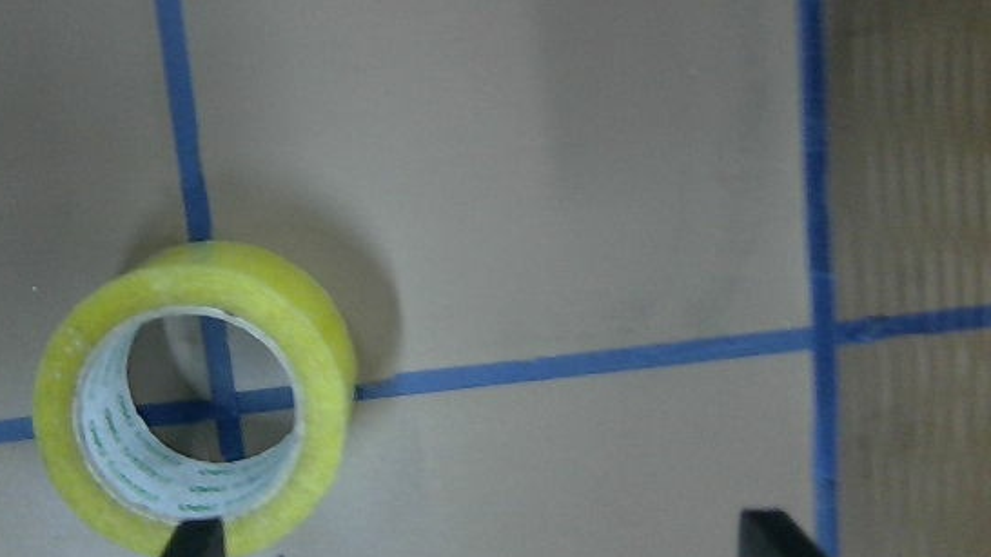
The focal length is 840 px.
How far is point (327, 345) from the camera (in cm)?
29.5
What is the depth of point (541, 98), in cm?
32.3
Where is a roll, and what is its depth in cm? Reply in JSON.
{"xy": [129, 487], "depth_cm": 30.8}
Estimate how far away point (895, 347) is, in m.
0.337
